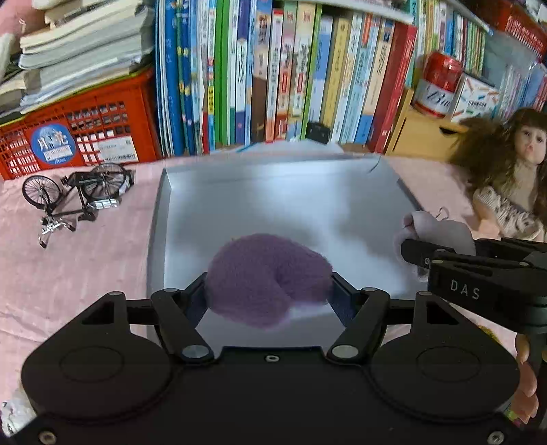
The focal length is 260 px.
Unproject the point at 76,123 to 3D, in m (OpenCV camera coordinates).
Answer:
(-0.276, -0.130, 0.266)

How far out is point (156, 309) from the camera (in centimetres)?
8.1

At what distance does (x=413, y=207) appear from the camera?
284 mm

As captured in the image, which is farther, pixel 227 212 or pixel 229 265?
pixel 227 212

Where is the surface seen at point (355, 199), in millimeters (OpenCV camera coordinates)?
(106, -20, 312)

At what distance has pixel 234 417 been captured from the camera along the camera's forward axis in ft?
0.126

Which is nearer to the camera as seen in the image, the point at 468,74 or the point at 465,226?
the point at 465,226

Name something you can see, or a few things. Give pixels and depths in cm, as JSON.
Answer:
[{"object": "grey tray", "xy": [164, 240], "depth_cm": 24.9}, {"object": "fuzzy purple plush", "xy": [267, 274], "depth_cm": 12.9}]

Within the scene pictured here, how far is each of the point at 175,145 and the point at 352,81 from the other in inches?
11.23

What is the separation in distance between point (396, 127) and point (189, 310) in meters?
0.402

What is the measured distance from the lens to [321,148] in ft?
1.344

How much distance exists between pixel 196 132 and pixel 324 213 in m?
0.209

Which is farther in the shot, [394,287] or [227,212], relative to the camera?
[227,212]

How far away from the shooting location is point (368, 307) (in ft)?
0.275

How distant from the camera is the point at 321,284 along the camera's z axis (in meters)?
0.129

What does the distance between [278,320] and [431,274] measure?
92mm

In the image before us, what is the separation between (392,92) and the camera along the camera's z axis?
33.2cm

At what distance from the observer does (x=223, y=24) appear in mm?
246
